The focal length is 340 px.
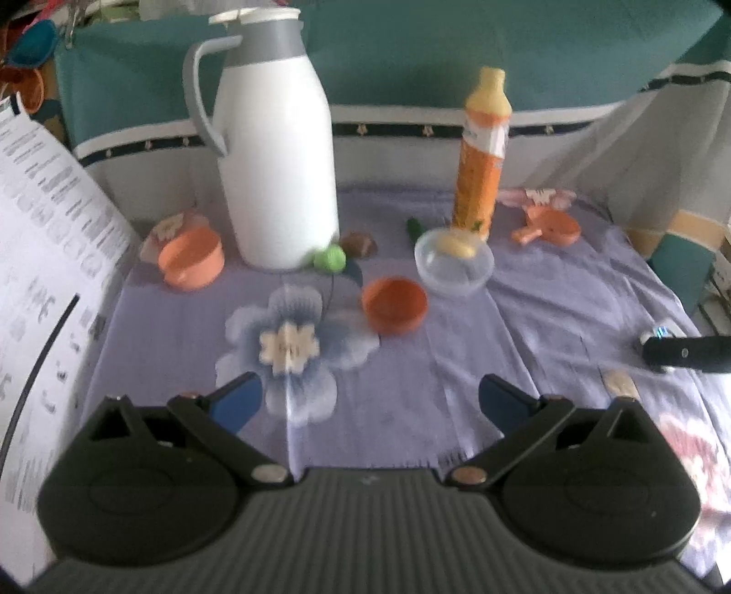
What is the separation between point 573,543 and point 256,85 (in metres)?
0.382

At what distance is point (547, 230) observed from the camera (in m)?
0.479

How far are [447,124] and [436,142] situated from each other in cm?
3.3

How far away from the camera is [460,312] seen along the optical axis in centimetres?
36.5

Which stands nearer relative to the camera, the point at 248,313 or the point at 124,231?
the point at 248,313

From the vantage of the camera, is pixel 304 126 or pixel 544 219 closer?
pixel 304 126

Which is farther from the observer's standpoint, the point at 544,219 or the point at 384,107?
the point at 544,219

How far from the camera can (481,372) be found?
12.12 inches

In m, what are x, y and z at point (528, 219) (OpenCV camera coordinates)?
(0.250, -0.112, 0.478)

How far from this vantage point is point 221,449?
0.067 m

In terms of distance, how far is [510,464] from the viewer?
0.062 metres

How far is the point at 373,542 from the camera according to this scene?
0.140 ft

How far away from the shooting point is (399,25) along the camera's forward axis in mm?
318

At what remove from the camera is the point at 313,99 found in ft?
1.065

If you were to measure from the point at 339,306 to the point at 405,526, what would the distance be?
1.091 ft

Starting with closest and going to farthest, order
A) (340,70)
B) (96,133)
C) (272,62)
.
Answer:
1. (272,62)
2. (340,70)
3. (96,133)

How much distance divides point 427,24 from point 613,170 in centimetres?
44.4

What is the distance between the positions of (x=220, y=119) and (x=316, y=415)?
315 mm

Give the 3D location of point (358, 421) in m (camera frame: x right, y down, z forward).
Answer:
(-0.008, 0.111, 0.276)

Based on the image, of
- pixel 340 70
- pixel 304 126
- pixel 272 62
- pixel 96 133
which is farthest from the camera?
pixel 96 133

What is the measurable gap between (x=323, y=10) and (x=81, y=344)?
0.535 metres

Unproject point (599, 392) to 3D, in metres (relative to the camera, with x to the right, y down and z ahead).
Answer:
(0.235, 0.103, 0.274)

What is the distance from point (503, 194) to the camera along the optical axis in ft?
1.734
